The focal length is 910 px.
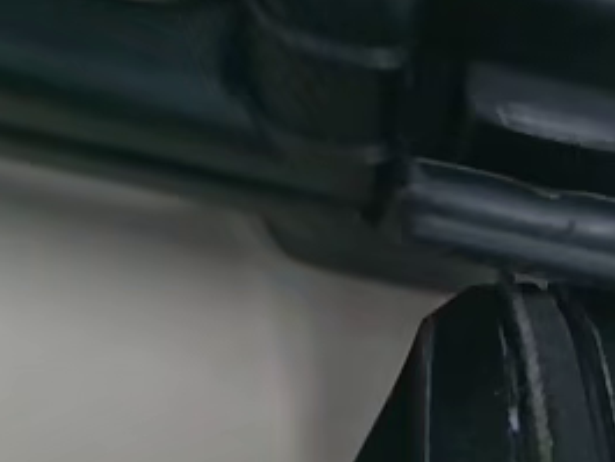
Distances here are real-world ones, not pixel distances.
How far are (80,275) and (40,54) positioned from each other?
40 mm

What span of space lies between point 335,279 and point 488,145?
0.05 m

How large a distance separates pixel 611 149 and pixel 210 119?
0.109 feet

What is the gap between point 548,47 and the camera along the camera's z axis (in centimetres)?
6.3

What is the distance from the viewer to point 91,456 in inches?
4.23

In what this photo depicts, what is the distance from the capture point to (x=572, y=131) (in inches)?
2.61

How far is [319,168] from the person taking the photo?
77mm

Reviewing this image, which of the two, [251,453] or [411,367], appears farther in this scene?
[251,453]

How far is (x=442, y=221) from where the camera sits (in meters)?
0.07

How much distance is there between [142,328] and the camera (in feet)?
0.37

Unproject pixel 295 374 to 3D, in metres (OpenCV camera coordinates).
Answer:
(-0.001, 0.017, 0.109)

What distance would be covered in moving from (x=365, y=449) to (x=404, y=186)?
21 millimetres

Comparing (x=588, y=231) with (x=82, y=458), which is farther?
(x=82, y=458)

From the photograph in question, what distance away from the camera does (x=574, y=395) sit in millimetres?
64

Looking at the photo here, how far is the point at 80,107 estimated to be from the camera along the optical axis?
8.2 centimetres

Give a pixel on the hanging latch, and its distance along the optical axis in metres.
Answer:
(551,228), 0.071 metres

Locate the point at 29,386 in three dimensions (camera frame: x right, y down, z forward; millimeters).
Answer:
(-31, 17, 111)
